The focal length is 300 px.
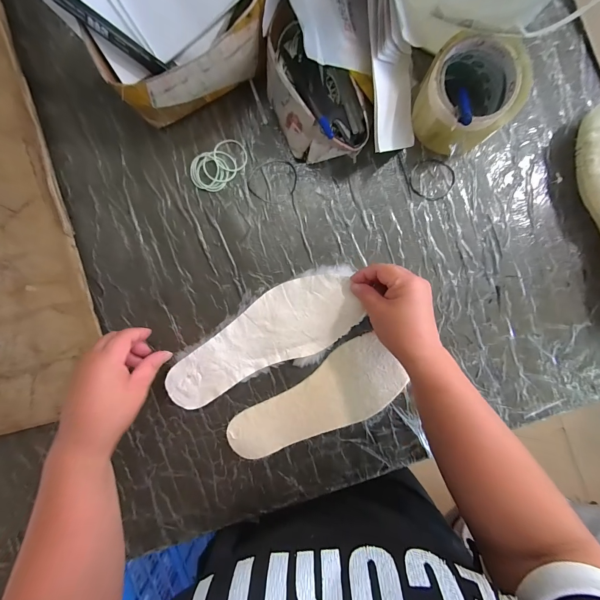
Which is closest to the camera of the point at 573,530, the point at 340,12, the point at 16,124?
the point at 573,530

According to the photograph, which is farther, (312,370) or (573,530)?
(312,370)

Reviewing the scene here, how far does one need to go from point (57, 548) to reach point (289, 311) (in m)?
0.319

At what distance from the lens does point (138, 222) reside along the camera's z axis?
1.319 ft

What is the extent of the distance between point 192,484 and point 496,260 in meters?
0.506

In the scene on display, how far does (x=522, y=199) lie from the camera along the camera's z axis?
1.237 ft

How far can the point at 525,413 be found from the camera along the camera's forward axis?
0.394 metres

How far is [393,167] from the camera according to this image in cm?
38.4

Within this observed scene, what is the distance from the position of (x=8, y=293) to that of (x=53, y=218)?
0.117 metres

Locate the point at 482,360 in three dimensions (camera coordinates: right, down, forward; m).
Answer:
(0.237, 0.079, 0.392)

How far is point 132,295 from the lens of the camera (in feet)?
1.339

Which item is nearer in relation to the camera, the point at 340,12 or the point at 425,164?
the point at 340,12

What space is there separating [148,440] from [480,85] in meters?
0.627

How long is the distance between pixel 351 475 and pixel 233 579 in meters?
0.216

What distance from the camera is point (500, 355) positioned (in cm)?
39.2

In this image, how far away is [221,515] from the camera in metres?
0.415

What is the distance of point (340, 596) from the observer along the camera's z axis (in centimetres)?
21.2

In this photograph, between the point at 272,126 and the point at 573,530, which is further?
the point at 272,126

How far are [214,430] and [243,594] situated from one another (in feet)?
0.708

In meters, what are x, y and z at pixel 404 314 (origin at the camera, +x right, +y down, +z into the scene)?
(0.107, 0.015, 0.308)

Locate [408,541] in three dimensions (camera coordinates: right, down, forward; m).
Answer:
(0.158, 0.350, 0.437)

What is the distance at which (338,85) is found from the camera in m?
0.337

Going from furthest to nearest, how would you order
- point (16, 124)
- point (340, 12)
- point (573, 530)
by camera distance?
point (16, 124) → point (340, 12) → point (573, 530)
